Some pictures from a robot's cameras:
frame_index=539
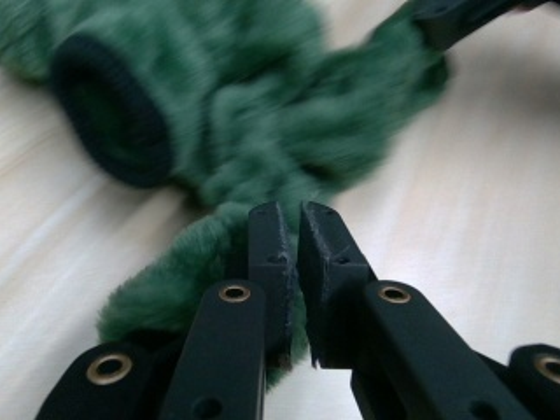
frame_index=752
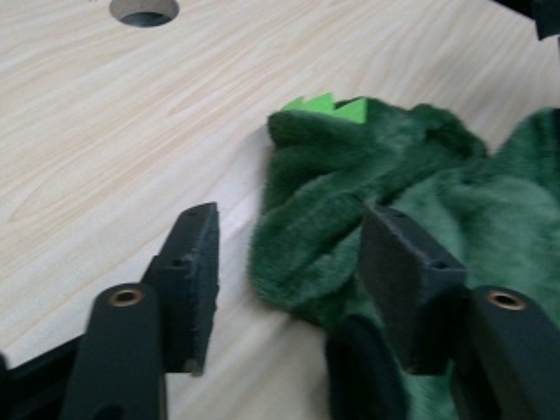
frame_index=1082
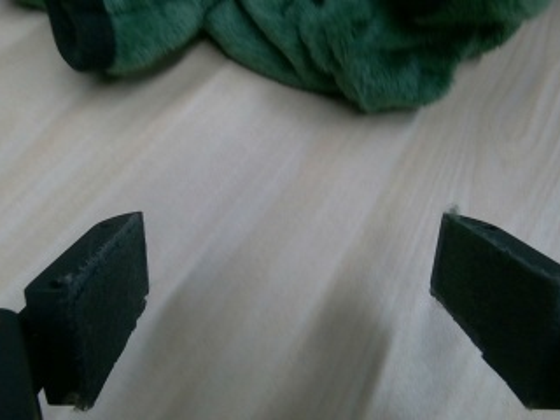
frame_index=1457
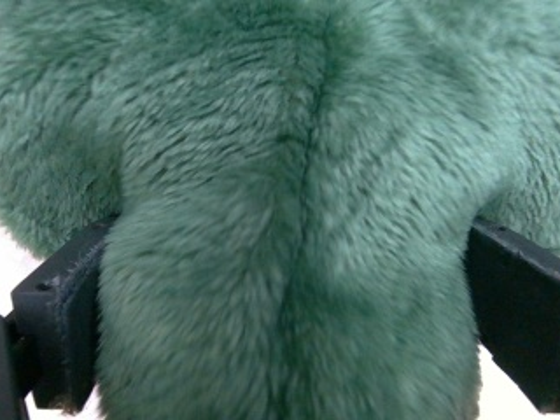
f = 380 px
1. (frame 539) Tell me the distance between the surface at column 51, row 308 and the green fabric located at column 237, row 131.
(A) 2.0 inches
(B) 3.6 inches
B
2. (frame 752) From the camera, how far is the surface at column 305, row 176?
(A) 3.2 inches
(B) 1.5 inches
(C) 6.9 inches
C
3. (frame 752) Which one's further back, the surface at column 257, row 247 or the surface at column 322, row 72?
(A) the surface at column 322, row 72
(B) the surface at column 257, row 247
A
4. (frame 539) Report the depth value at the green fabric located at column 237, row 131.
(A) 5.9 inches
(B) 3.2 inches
A
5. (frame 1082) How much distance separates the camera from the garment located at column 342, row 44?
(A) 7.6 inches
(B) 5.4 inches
B
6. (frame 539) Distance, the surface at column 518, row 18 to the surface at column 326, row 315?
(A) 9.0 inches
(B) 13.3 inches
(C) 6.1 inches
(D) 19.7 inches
B
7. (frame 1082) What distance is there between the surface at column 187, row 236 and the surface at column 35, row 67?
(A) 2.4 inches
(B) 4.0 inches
B
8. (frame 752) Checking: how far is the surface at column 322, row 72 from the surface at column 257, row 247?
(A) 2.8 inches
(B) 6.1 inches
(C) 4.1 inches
B
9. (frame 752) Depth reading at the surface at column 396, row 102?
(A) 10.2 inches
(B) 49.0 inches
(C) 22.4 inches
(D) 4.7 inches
A
